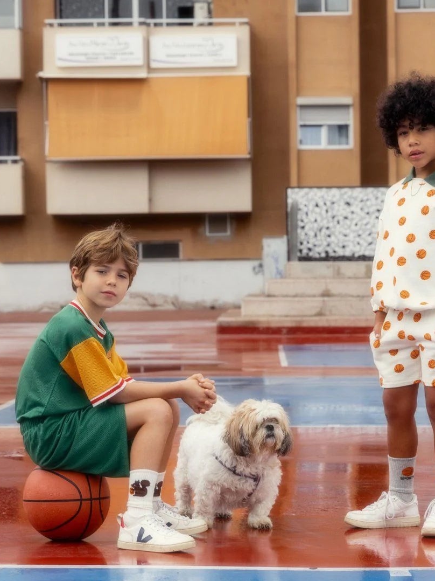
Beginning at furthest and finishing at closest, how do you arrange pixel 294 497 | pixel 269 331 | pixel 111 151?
pixel 111 151 > pixel 269 331 > pixel 294 497

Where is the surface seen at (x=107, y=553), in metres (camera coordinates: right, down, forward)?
(-0.47, 1.14, 6.16)

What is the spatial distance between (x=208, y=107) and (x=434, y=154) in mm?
32152

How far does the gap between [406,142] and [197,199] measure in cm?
3244

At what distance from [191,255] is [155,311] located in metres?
2.59

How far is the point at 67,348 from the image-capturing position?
617cm

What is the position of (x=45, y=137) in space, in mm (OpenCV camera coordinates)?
(-4738, -4221, 39315)

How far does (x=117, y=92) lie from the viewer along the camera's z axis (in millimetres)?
38710

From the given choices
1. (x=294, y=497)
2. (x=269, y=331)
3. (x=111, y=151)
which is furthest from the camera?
(x=111, y=151)

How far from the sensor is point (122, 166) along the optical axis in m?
38.9

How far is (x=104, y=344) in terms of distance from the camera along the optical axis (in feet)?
20.8

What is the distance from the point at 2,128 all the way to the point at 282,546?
34859 mm

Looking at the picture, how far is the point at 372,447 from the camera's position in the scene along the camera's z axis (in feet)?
32.3

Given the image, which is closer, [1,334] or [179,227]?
[1,334]

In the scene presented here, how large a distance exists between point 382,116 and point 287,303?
59.1 ft

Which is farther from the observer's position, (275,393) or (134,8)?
(134,8)

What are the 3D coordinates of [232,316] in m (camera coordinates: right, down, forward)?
(0.27, 0.46, 25.72)

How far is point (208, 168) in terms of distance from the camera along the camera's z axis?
128 feet

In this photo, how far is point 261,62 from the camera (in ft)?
129

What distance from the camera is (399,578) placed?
5.55 m

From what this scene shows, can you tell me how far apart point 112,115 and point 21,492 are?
31173 mm

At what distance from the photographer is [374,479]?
8472 mm

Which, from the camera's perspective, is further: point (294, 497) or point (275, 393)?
point (275, 393)
